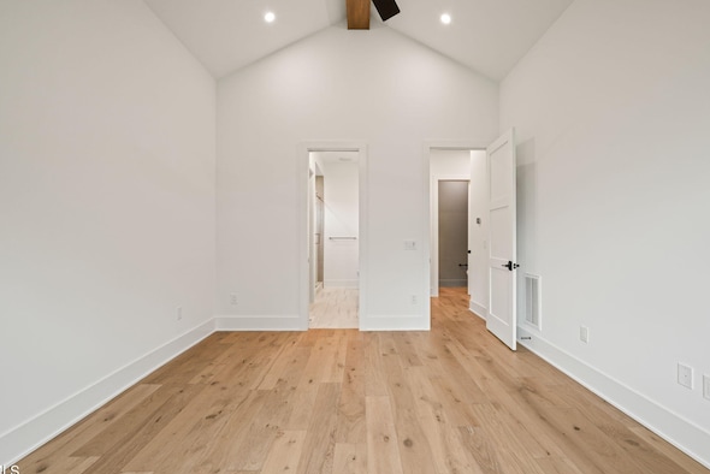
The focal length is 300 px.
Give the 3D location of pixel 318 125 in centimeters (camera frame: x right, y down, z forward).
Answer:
(-41, -128, 343)

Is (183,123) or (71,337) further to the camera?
(183,123)

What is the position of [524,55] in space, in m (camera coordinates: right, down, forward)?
(1.73, -1.85, 2.98)

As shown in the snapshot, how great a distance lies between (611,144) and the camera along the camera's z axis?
1.89m

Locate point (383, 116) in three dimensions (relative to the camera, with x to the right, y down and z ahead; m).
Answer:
(0.34, -1.40, 3.43)

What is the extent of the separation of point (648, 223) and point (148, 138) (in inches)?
136

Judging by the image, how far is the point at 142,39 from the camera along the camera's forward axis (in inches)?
92.2

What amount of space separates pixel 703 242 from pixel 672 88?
0.83 metres

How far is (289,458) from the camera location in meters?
1.42

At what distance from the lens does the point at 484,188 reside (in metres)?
4.10

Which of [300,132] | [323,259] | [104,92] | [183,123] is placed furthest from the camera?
[323,259]

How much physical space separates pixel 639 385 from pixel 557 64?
2468 mm

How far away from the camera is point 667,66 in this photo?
1552 millimetres

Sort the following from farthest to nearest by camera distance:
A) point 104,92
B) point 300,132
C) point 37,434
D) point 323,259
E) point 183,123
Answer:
point 323,259 → point 300,132 → point 183,123 → point 104,92 → point 37,434

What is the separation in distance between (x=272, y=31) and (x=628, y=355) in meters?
4.08

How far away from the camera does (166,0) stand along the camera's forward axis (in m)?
2.44

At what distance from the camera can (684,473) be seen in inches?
50.3

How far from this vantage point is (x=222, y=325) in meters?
3.42

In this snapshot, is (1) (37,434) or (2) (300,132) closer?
(1) (37,434)

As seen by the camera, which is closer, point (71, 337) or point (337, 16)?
point (71, 337)

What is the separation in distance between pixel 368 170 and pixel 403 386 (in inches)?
89.0

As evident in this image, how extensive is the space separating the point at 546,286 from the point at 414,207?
1.52m

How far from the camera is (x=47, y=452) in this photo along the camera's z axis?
1493 mm
